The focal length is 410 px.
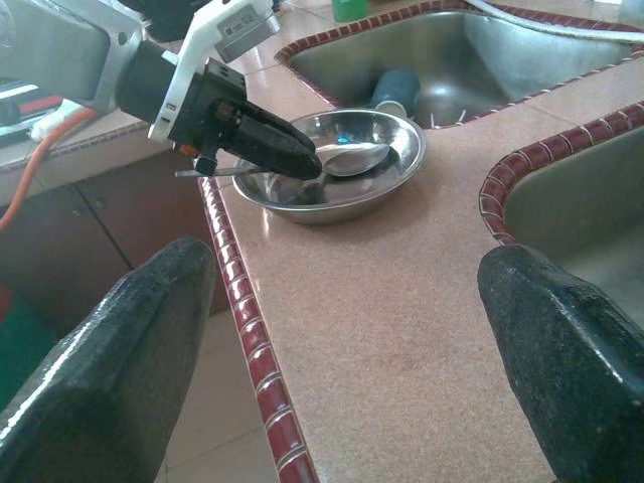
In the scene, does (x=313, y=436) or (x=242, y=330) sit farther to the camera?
(x=242, y=330)

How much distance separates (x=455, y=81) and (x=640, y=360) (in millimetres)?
723

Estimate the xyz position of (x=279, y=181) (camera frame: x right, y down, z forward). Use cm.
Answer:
(-3.4, -4.1, 32.0)

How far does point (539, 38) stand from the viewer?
52.3 centimetres

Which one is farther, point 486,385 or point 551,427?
point 486,385

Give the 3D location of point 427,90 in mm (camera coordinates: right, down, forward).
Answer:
(186, -256, 721)

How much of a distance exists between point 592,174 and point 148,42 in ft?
1.106

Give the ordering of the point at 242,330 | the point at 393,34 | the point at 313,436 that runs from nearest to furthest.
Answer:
1. the point at 313,436
2. the point at 242,330
3. the point at 393,34

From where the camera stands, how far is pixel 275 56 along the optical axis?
2.032 ft

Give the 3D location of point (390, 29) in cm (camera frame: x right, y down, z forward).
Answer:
(11.4, -34.2, 67.7)

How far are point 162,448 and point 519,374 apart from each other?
6.9 cm

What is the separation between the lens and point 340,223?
0.904 feet

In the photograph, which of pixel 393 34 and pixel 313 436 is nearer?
pixel 313 436

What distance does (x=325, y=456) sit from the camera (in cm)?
16.4

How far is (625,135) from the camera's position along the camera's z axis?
312mm

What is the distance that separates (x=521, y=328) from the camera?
0.079 metres

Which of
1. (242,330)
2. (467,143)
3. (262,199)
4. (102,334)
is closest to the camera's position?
(102,334)

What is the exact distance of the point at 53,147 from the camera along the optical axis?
778 mm

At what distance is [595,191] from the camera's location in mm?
334

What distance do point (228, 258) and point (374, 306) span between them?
11.0 centimetres

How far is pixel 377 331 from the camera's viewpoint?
204 millimetres

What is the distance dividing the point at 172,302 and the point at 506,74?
65.9 cm

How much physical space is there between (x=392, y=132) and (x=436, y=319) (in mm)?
167
